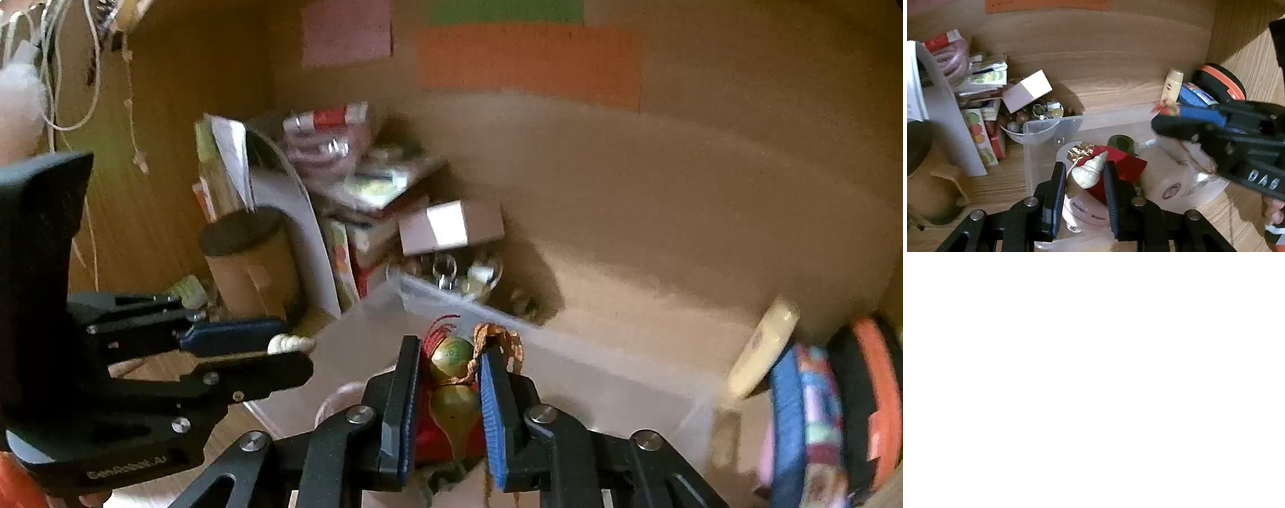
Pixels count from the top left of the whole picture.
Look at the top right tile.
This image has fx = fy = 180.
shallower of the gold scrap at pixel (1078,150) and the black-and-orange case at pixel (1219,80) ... gold scrap
